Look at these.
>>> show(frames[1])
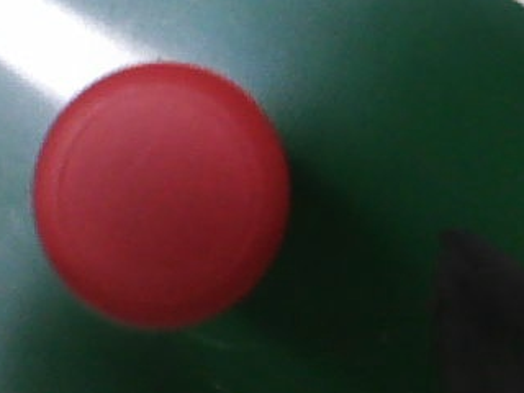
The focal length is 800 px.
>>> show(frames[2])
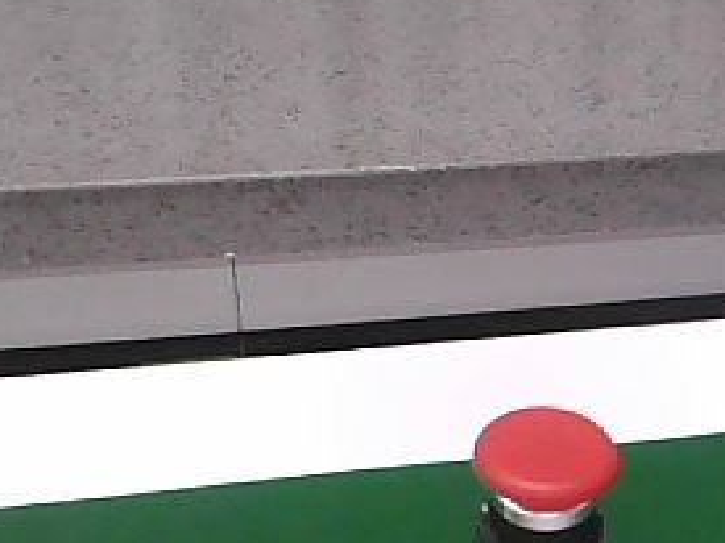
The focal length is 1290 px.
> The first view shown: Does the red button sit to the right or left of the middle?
left
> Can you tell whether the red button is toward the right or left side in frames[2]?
right
